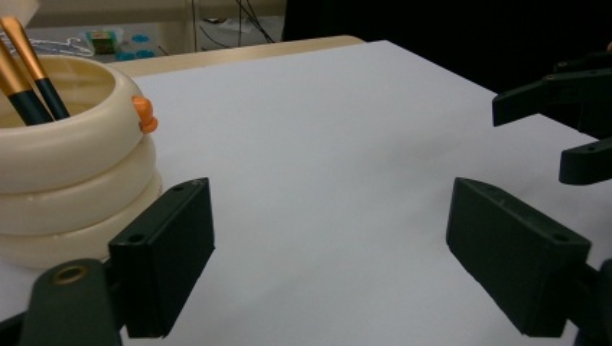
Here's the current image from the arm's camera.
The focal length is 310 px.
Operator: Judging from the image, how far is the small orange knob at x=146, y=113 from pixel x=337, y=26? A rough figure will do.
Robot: 139 cm
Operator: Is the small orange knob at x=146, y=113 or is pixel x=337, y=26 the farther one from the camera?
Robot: Pixel x=337, y=26
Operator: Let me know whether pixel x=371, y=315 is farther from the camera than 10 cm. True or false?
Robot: True
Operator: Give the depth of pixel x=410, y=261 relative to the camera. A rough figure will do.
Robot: 24 cm
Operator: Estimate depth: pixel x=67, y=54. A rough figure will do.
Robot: 179 cm
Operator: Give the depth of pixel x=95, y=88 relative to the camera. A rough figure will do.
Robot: 21 cm
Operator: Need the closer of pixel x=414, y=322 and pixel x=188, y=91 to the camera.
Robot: Pixel x=414, y=322
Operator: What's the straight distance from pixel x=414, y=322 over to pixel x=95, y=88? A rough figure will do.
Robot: 26 cm
